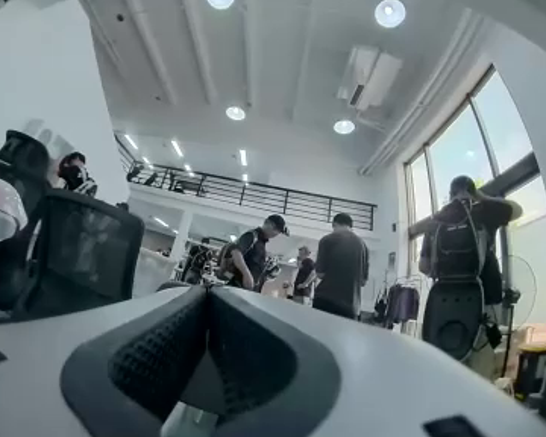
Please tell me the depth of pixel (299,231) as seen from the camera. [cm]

628 centimeters

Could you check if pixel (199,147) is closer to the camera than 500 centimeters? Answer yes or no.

no

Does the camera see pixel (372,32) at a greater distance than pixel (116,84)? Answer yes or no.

no

